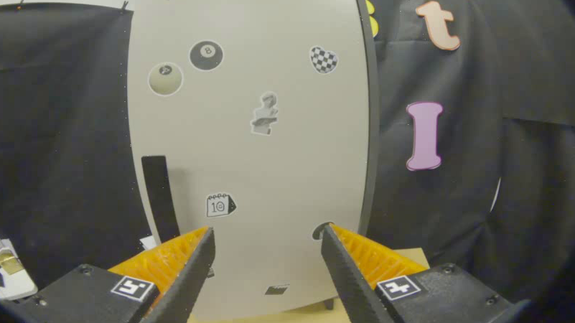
The estimated depth of the shoe cabinet door at [256, 128] from the camera is 0.309 meters.
Along the camera's viewing axis, the surface at [316, 242] is 0.403 meters out.
Between the surface at [301, 134] and the surface at [227, 49], the one that lies farther from the camera is the surface at [301, 134].
Between the surface at [287, 78] and the surface at [95, 215], the nearer to the camera turns out to be the surface at [287, 78].
In this image, the depth of the surface at [260, 105] is roughly 0.302 meters.
The z-distance from the camera to the surface at [293, 91] is 0.316 meters.
